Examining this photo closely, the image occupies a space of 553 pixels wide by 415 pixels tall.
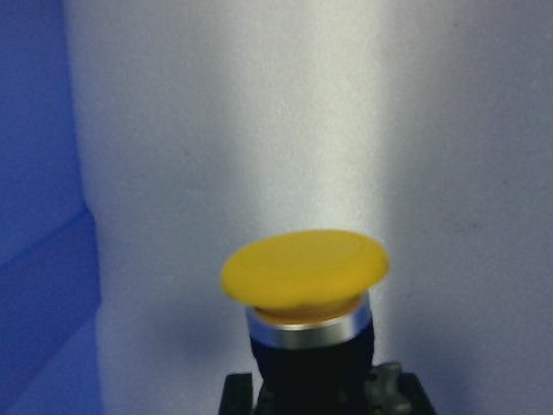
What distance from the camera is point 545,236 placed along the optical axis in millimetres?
188

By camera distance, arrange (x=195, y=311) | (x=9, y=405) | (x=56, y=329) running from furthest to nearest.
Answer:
(x=195, y=311), (x=56, y=329), (x=9, y=405)

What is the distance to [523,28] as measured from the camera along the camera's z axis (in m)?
0.174

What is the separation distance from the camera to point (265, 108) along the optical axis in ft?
0.599

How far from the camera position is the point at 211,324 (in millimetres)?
200

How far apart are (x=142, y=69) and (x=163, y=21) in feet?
0.055

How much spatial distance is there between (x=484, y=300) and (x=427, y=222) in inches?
1.37

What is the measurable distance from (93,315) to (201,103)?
0.084 meters

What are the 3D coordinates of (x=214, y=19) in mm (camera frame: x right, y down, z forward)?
(-19, -59, 177)

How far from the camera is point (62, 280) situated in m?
0.175

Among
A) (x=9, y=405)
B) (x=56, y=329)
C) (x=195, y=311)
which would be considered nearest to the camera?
(x=9, y=405)

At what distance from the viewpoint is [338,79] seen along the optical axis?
0.590 feet

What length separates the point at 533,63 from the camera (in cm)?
17.6

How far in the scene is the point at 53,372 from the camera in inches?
6.86

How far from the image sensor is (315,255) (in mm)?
154

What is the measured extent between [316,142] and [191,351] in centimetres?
8.7

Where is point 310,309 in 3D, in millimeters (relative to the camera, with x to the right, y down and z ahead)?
(8, 25, 141)

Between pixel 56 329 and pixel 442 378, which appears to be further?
pixel 442 378

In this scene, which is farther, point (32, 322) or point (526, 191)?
point (526, 191)

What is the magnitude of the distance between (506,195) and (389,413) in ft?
0.289

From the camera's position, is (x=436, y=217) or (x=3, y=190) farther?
(x=436, y=217)

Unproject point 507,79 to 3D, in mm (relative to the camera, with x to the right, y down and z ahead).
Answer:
(73, -41, 178)

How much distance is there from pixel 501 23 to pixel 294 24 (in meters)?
0.064
